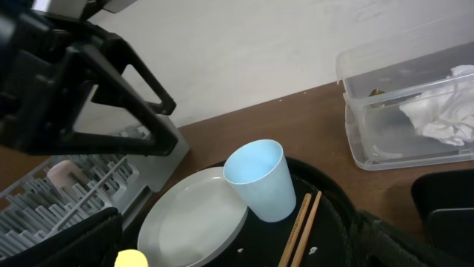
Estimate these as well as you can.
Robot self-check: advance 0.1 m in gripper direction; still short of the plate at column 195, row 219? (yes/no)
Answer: yes
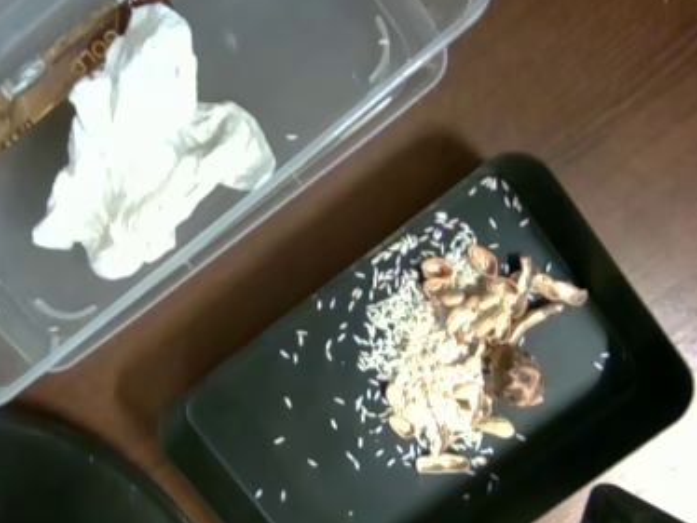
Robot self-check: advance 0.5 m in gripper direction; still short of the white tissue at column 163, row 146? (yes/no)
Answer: no
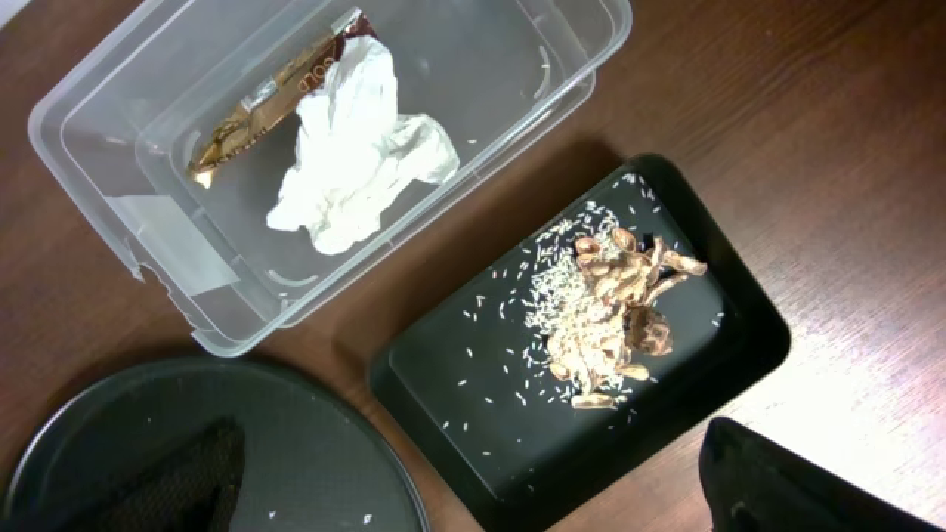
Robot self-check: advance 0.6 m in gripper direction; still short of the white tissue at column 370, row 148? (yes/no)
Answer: no
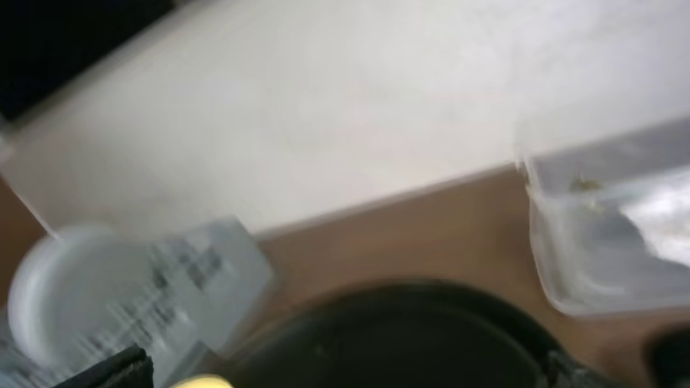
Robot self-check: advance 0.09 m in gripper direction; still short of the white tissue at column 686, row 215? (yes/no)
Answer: yes
